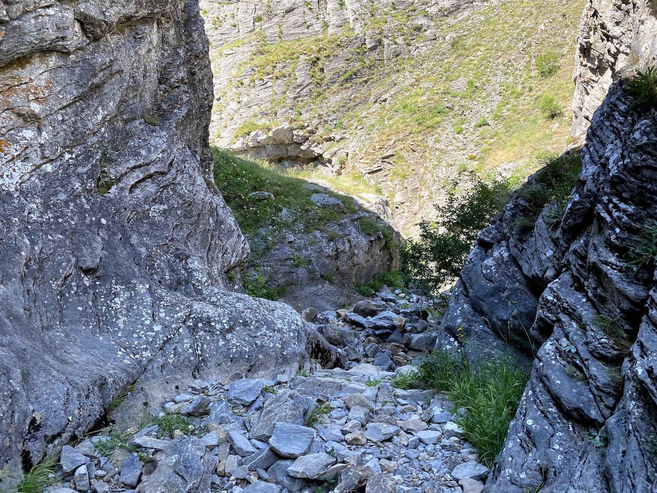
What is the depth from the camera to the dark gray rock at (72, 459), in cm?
392.8
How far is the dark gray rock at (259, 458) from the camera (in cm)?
413.7
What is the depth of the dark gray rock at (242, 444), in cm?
430.5
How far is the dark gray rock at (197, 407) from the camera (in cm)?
497.3
